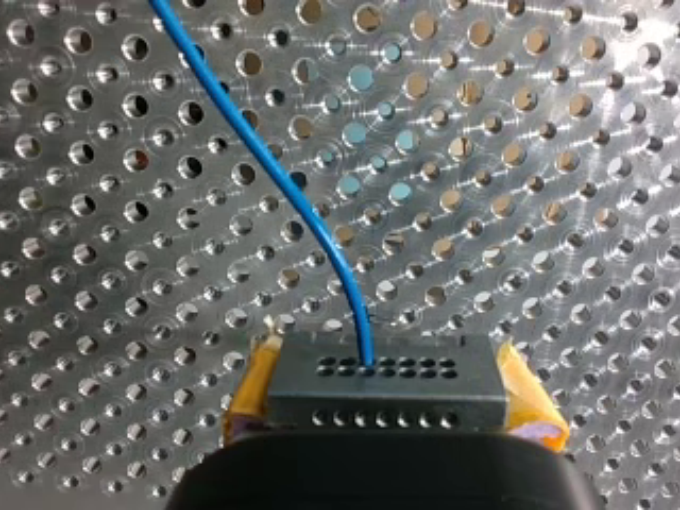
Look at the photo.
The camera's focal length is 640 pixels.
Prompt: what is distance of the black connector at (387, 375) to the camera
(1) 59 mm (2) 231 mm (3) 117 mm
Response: (3) 117 mm

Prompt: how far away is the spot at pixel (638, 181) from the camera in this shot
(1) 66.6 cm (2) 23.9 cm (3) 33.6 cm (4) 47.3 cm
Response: (2) 23.9 cm

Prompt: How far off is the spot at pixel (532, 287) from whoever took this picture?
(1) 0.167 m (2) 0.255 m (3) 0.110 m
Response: (2) 0.255 m

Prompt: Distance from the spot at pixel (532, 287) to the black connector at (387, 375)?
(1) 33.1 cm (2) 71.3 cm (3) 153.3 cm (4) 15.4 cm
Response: (4) 15.4 cm

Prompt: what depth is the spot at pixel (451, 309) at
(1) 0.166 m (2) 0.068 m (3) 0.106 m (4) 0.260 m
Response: (4) 0.260 m

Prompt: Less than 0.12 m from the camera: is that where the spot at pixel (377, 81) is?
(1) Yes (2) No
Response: (2) No

